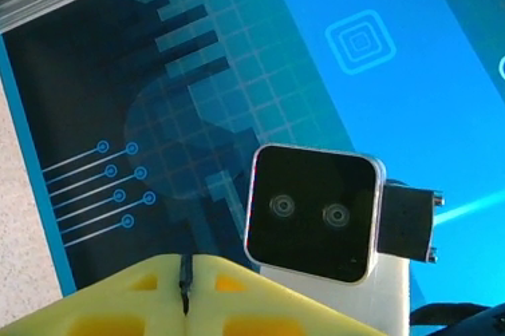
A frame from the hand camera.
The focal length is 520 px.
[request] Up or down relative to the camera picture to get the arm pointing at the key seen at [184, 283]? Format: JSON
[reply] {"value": "up"}
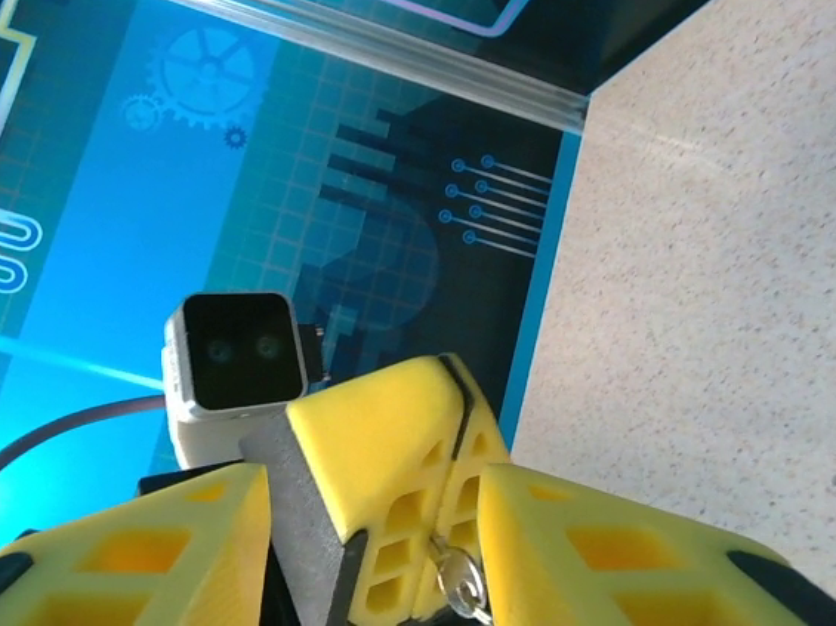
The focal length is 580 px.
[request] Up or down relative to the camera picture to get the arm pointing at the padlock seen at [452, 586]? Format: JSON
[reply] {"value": "down"}
